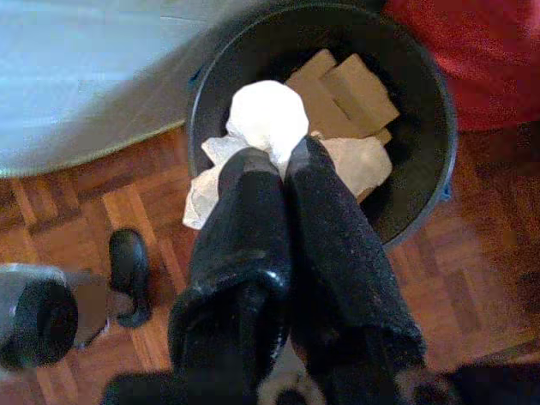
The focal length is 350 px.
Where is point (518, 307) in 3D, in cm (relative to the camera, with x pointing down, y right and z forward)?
(19.8, 46.6, 65.1)

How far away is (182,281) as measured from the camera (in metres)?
0.68

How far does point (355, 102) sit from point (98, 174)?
1.682ft

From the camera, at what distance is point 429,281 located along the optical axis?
655 mm

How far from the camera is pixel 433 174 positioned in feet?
1.28

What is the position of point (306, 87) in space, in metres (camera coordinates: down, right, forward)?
(-0.153, 0.047, 0.460)

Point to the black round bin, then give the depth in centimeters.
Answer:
(424, 93), 38.4 centimeters

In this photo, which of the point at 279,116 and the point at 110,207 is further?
the point at 110,207

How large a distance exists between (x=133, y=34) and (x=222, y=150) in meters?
0.28

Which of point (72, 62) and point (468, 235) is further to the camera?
point (468, 235)

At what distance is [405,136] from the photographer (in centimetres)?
44.2

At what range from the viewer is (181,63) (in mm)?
403

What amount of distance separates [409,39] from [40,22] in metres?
0.33

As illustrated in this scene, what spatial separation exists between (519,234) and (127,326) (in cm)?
76.8

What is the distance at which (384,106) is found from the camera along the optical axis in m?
0.43

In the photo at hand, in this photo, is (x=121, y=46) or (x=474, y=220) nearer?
(x=121, y=46)

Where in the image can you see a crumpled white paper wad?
[268, 116]

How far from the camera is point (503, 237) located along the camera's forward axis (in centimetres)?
64.6

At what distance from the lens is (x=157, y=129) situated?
62.3 cm

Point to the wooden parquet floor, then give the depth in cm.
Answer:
(125, 213), 67.8 cm
